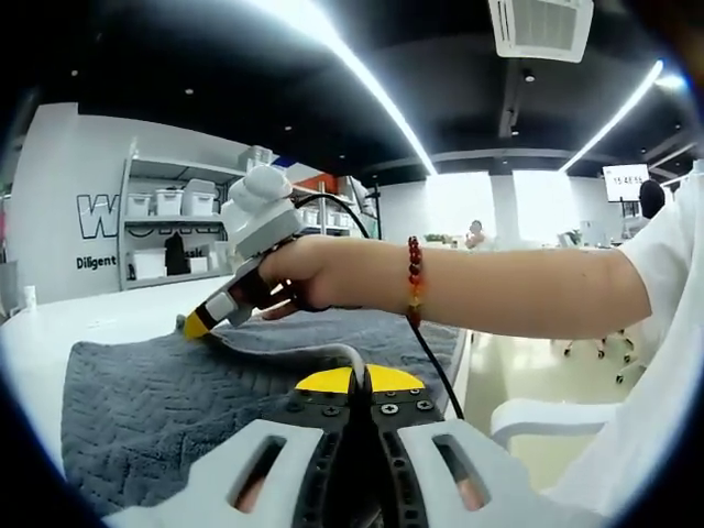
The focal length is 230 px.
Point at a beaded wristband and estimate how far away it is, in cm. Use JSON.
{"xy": [414, 250], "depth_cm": 16.7}
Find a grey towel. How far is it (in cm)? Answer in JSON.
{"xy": [177, 393], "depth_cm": 12.3}
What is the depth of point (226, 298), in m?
0.181
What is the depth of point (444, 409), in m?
0.132
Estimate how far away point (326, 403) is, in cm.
7.8
